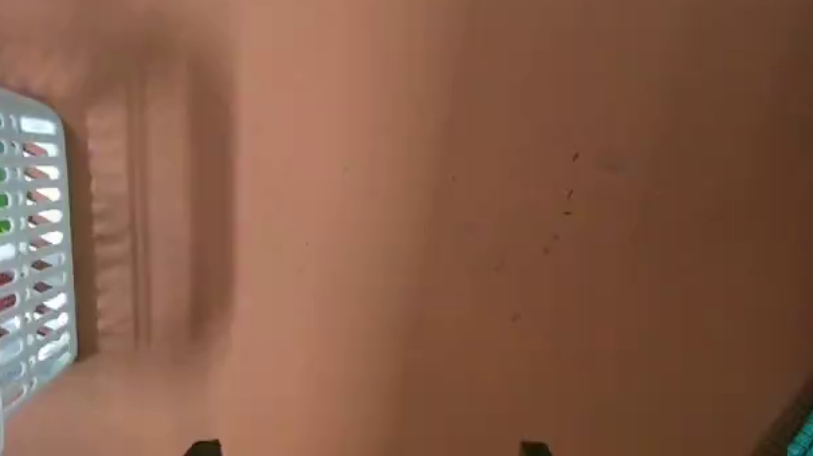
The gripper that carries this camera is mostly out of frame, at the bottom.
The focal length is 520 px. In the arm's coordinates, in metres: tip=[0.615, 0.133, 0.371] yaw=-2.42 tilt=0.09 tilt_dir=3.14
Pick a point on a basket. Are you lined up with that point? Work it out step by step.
Basket: at (14, 251)
Going straight down, the gripper lands at: (372, 258)
Offset right in the picture ≈ -0.272 m
Offset up in the picture ≈ 0.026 m
Picture right, in the arm's axes = (cos(yaw), sin(yaw)) = (cos(-2.42), sin(-2.42)) = (-0.751, -0.661)
Picture up, in the arm's axes = (-sin(yaw), cos(yaw)) = (0.661, -0.751)
Move = offset right * picture right + offset up * picture up = -0.272 * (-0.751, -0.661) + 0.026 * (0.661, -0.751) = (0.221, 0.160) m
New position = tip + move = (0.615, 0.133) + (0.221, 0.160) = (0.836, 0.293) m
Length of the move = sqrt(0.221^2 + 0.160^2) = 0.273 m
Lined up (within 0.02 m)? 0.273 >= 0.02, so no
